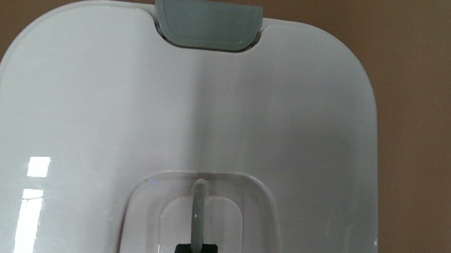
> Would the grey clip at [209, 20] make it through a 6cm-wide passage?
yes
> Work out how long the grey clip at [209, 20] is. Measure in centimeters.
Estimated 6.8cm.
